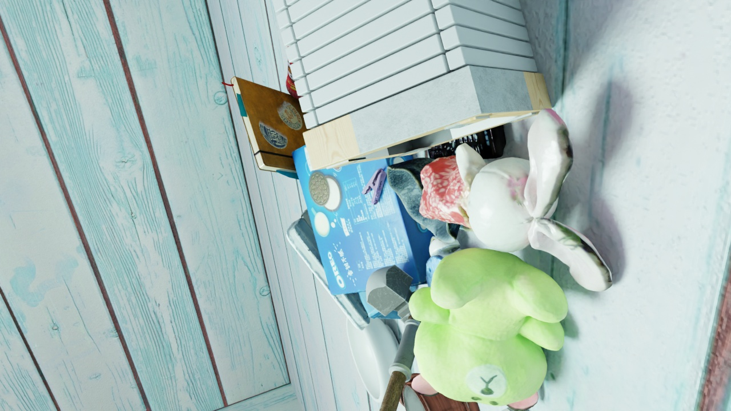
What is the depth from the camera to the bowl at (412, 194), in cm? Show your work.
Opposite edges: (413, 158), (446, 243)
Actual size across the line of sight ≈ 10.3 cm
Apparent size = sqrt((446 - 413)^2 + (243 - 158)^2) = 91 px
Focal length ≈ 520 px
Distance = focal length * actual size / apparent size = 520 * 10.3 / 91 = 58.9 cm
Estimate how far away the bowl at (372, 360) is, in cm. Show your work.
Opposite edges: (365, 328), (382, 399)
Actual size across the line of sight ≈ 14.0 cm
Apparent size = sqrt((382 - 365)^2 + (399 - 328)^2) = 73 px
Distance = focal length * actual size / apparent size = 520 * 14.0 / 73 = 99.7 cm
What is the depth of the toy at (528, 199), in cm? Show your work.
Opposite edges: (543, 109), (599, 291)
Actual size across the line of sight ≈ 16.5 cm
Apparent size = sqrt((599 - 543)^2 + (291 - 109)^2) = 190 px
Distance = focal length * actual size / apparent size = 520 * 16.5 / 190 = 45.2 cm
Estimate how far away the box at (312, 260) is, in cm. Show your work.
Opposite edges: (294, 221), (360, 329)
Actual size across the line of sight ≈ 22.0 cm
Apparent size = sqrt((360 - 294)^2 + (329 - 221)^2) = 127 px
Distance = focal length * actual size / apparent size = 520 * 22.0 / 127 = 90.1 cm
